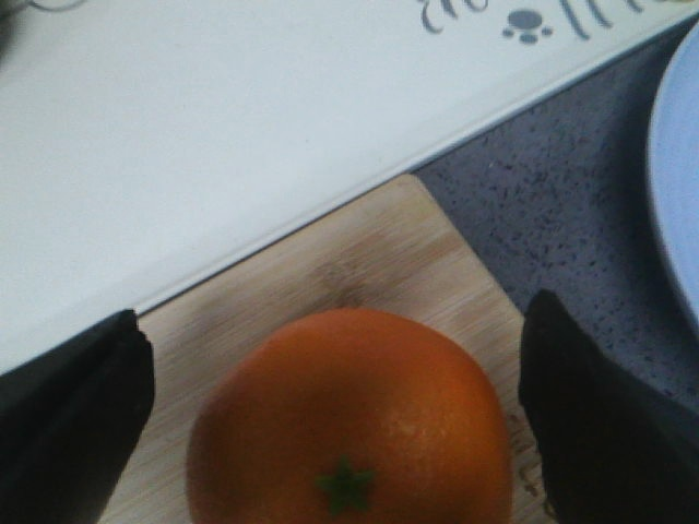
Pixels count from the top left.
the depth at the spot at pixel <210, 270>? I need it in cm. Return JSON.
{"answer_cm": 18.1}

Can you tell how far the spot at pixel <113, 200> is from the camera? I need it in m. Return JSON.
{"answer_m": 0.204}

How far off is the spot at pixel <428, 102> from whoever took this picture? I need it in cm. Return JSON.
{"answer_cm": 21.5}

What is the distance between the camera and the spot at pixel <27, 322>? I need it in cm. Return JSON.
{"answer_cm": 18.7}

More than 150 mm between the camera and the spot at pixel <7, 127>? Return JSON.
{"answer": true}

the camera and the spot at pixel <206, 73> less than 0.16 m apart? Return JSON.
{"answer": false}

